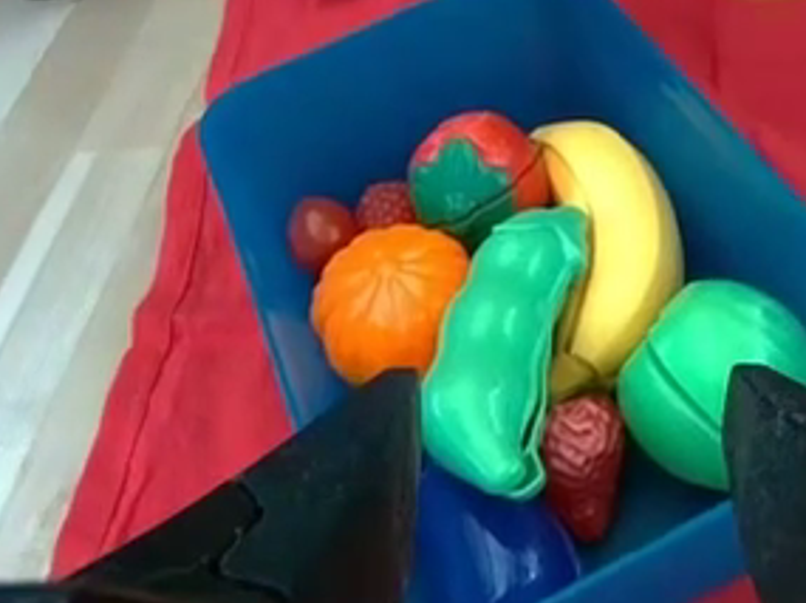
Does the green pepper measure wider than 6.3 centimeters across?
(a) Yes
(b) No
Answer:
(b)
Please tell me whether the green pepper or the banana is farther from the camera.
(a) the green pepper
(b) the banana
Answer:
(b)
